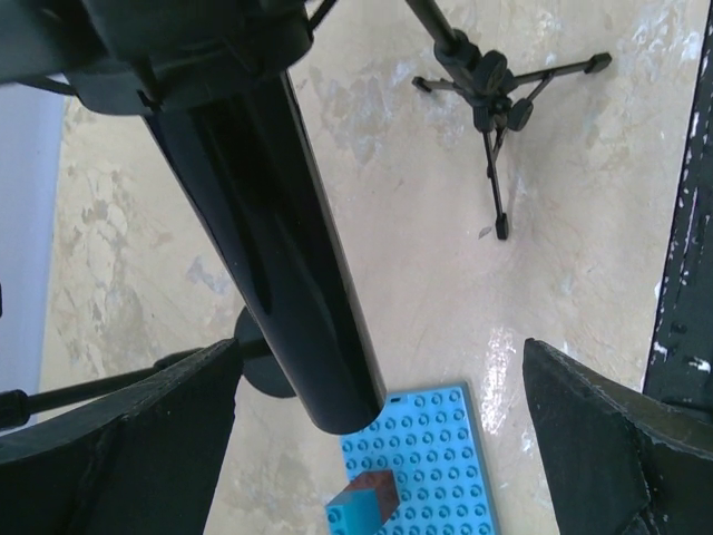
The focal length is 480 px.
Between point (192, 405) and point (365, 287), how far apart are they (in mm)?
344

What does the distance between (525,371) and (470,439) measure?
0.278 m

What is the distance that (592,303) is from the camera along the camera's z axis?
0.363m

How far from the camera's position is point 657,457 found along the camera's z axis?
2.62 inches

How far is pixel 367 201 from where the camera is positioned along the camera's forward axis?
45.4 centimetres

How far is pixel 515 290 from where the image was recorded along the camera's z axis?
1.283 feet

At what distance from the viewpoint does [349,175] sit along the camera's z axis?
18.20 inches

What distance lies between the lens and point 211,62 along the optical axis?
3.78 inches

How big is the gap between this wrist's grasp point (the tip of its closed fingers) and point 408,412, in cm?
28.9

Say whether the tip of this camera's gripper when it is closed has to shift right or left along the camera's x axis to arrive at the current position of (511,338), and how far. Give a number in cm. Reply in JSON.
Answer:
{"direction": "right", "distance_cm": 12.4}

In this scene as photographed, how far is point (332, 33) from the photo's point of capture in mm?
470

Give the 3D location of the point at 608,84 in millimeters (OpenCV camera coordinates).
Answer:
(198, -144, 356)

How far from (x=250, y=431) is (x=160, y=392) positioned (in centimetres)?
44.7

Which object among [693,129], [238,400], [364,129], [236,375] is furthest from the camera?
[238,400]

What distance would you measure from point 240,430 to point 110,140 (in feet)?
1.248

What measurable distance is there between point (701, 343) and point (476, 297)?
6.82 inches

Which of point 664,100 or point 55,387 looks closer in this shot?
point 664,100

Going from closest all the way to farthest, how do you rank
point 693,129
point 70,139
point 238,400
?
point 693,129, point 238,400, point 70,139

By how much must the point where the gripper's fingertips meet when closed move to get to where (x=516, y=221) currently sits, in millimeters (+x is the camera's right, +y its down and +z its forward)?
(127, -64, 243)

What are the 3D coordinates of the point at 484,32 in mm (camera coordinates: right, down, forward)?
(110, -202, 402)

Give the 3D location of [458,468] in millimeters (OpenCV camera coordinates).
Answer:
(87, 170, 396)

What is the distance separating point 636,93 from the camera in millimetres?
347

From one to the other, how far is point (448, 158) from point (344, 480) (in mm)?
321

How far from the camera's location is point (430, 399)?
1.322ft

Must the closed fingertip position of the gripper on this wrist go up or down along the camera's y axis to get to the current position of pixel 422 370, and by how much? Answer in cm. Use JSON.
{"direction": "down", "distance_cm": 6.8}

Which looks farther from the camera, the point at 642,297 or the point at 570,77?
the point at 570,77

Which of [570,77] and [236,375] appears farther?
[570,77]
